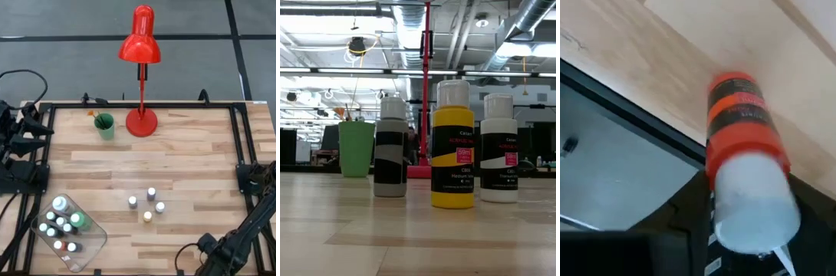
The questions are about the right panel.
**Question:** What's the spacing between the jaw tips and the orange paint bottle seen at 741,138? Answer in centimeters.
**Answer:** 3 centimeters.

